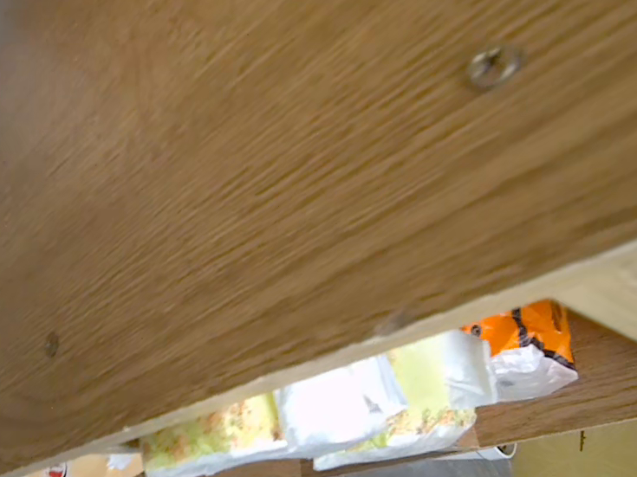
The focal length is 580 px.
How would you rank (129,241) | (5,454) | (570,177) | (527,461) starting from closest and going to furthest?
1. (570,177)
2. (129,241)
3. (5,454)
4. (527,461)

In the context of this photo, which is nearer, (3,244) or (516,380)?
(3,244)

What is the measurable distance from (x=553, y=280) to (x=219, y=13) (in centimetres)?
10.9

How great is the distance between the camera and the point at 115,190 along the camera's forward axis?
17.6 cm

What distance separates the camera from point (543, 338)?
34.0 centimetres

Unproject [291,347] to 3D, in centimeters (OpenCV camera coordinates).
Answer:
(-0.6, 2.1, 12.1)

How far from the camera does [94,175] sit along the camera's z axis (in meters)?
0.186

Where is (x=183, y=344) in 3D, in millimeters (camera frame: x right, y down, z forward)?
(-34, 25, 141)

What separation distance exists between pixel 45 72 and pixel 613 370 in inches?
13.55

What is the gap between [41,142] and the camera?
21.7 centimetres

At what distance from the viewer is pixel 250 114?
0.145 meters

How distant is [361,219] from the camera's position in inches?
4.65

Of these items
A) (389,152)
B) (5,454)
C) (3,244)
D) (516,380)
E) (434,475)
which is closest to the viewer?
(389,152)

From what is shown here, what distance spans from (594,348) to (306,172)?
0.312m

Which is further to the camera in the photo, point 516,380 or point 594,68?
point 516,380

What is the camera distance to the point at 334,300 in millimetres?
117

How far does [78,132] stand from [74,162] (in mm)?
10

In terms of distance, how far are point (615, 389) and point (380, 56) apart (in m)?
0.316

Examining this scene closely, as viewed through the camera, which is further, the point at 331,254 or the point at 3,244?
the point at 3,244

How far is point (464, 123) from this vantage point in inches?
4.33

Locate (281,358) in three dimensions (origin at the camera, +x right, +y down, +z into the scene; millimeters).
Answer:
(-8, 24, 122)

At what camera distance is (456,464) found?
2.491ft

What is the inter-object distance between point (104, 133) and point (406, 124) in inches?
4.42
